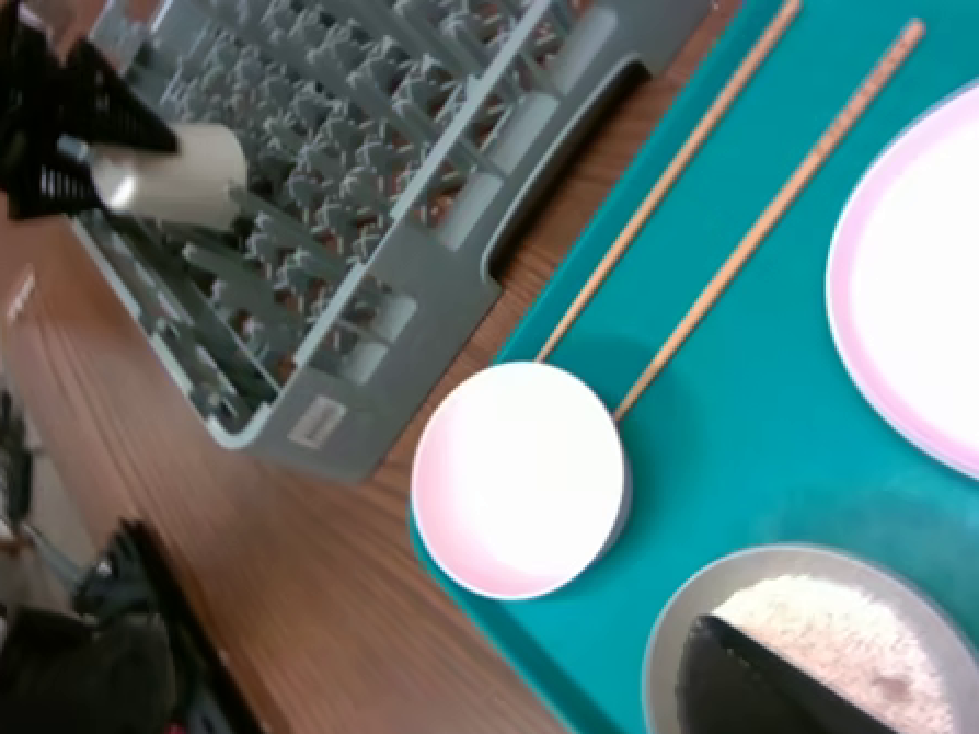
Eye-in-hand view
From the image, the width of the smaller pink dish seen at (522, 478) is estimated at 12.0 cm.
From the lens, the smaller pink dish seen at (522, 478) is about 39.4 cm away.
